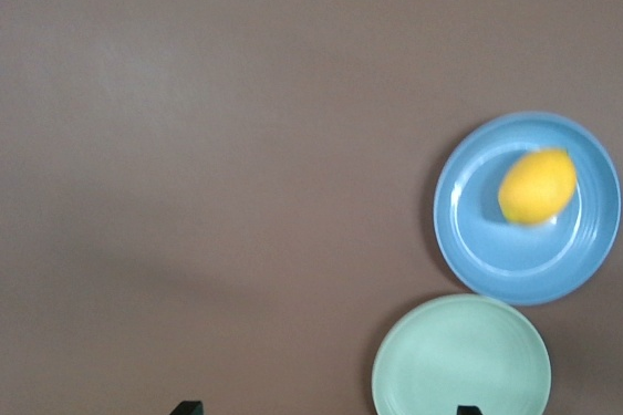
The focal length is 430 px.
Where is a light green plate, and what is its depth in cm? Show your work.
Pixel: (466, 348)
Endpoints: (374, 398), (546, 356)
Span in pixels = √((546 − 374)² + (398 − 356)²) = 177 px
Actual span ≈ 19.5 cm
Distance = focal length × actual span / span in pixels = 430 × 19.5 / 177 = 47.4 cm
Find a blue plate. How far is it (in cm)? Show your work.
Pixel: (512, 263)
Endpoints: (527, 112), (527, 304)
Span in pixels = 304 − 112 = 192 px
Actual span ≈ 20.1 cm
Distance = focal length × actual span / span in pixels = 430 × 20.1 / 192 = 45.0 cm
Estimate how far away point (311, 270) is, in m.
0.471
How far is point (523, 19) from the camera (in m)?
0.437
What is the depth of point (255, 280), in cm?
47.2
